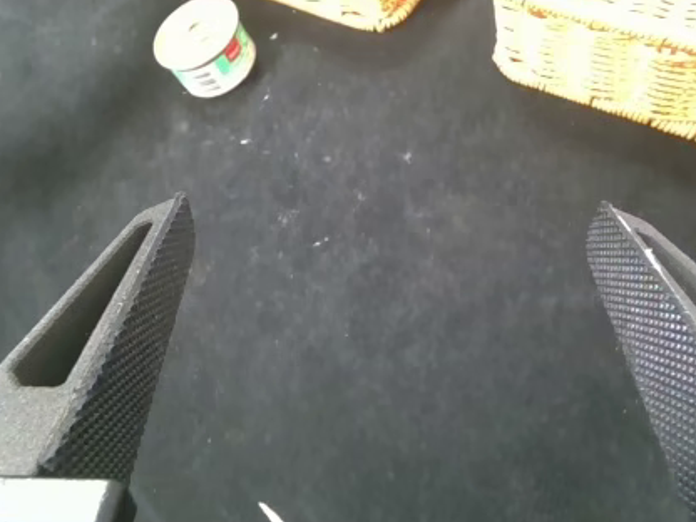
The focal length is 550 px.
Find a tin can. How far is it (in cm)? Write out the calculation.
Pixel: (203, 44)
Endpoints: (182, 6), (226, 93)
Span in the image = √((226 − 182)² + (93 − 6)²) = 97 px
Actual span ≈ 7.2 cm
Distance = focal length × actual span / span in the image = 550 × 7.2 / 97 = 40.8 cm
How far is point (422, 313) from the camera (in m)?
0.291
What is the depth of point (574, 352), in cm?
25.8
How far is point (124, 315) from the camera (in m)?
0.095
